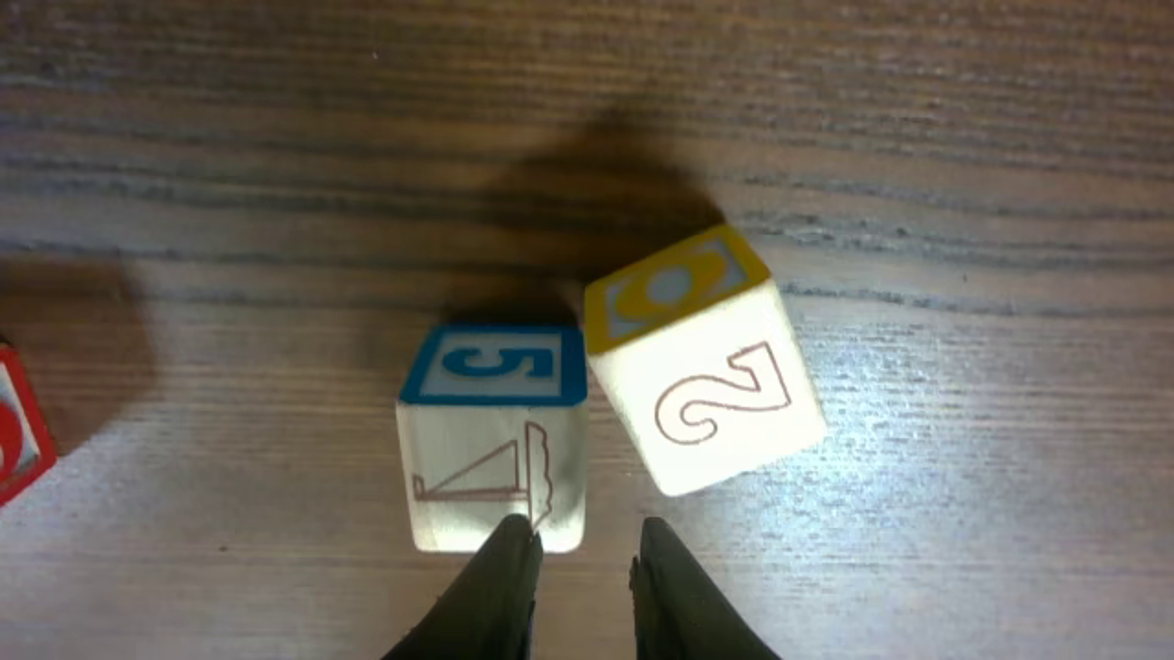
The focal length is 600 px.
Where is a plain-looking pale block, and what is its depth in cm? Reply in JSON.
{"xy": [694, 358], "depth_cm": 8.9}
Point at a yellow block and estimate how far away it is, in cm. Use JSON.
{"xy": [707, 268], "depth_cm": 9.7}
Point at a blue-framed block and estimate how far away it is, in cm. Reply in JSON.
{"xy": [487, 365], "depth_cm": 10.3}
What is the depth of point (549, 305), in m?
0.117
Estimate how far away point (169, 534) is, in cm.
13.9
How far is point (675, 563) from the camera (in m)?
0.075
